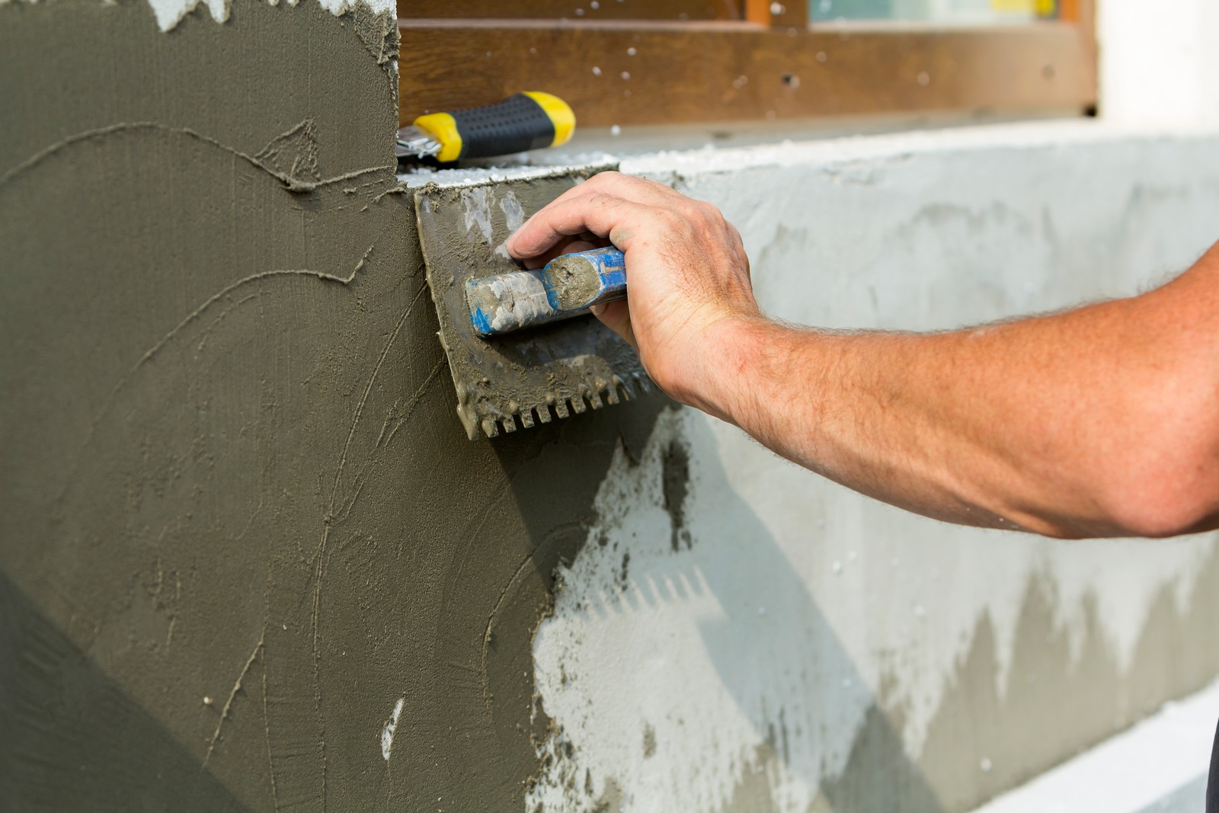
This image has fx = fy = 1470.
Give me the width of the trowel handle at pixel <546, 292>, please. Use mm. 30 mm.
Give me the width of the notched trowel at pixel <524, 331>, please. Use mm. 115 mm.
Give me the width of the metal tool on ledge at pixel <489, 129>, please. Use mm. 32 mm.
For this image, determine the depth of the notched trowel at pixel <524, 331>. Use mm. 870 mm.
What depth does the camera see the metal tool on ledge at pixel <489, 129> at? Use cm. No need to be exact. 93 cm.
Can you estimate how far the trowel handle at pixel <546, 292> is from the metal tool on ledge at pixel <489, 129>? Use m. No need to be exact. 0.14 m.
